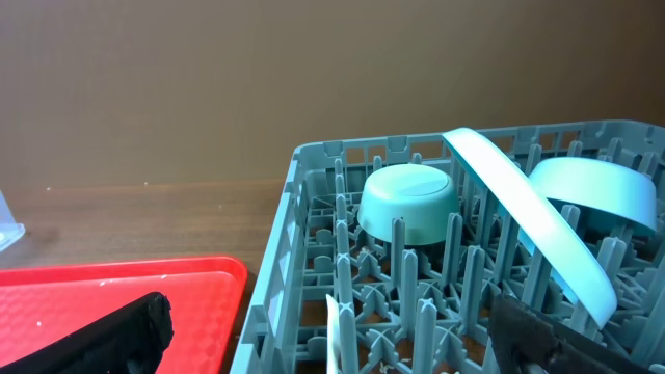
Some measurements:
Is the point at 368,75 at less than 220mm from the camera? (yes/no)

no

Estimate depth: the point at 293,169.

413mm

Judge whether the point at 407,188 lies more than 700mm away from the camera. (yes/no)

no

